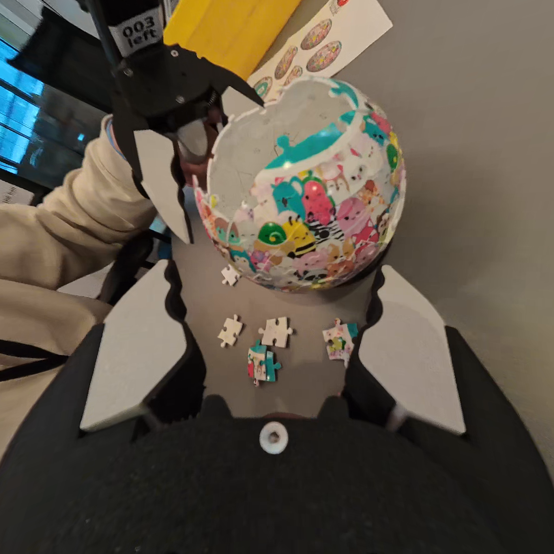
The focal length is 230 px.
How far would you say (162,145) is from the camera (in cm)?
17.9

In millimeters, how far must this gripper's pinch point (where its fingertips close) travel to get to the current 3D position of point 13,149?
6096

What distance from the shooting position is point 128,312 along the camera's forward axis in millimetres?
86

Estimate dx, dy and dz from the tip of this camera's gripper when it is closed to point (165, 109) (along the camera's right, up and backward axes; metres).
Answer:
(-0.086, 0.120, -0.038)

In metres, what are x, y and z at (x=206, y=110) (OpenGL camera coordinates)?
(-0.059, 0.139, -0.194)

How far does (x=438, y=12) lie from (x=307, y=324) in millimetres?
305

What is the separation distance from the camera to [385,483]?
0.141ft

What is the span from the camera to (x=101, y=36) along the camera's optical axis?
6.50 inches

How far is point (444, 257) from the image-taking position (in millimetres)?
157

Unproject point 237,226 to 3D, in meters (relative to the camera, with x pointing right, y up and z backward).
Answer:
(-0.019, 0.024, -0.113)

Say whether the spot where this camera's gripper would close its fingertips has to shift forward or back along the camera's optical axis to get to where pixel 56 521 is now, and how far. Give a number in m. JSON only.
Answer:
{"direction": "back", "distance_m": 0.102}

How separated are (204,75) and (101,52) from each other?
144.6 cm

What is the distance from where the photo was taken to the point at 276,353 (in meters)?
0.221

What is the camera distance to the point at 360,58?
255 millimetres

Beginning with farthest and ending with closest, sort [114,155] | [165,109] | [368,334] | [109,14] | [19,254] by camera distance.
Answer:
[19,254], [114,155], [165,109], [109,14], [368,334]

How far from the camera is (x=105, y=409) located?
0.187 ft

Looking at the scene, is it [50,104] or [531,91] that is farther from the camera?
[50,104]

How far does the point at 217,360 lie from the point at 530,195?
0.959ft

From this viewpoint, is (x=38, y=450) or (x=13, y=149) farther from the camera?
(x=13, y=149)

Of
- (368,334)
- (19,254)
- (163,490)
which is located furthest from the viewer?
(19,254)

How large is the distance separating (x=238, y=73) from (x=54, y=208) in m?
0.369

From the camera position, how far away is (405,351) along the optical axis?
0.240ft

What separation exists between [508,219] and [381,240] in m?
0.089

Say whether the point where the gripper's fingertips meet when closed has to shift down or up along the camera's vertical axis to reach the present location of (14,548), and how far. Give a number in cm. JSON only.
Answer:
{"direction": "down", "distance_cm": 5.5}

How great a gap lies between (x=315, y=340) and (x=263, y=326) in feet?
0.202

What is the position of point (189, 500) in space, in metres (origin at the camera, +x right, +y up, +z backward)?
(-0.015, -0.039, -0.041)

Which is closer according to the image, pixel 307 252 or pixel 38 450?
pixel 38 450
